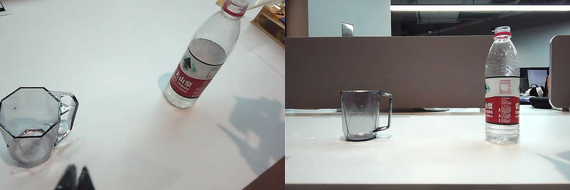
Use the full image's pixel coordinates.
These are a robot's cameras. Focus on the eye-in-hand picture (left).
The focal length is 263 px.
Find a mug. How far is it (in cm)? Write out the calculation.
Position in the image: (32, 125)
Edge pixels: (26, 165), (42, 87)
Apparent size = √((42 - 26)² + (165 - 87)²) = 80 px
True size ≈ 12.0 cm
Depth = focal length × true size / apparent size = 263 × 12.0 / 80 = 39.5 cm
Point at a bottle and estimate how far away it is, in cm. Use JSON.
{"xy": [203, 61], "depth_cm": 42.1}
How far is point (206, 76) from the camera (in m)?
0.442
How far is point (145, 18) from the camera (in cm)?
70.0
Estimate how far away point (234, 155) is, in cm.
46.6
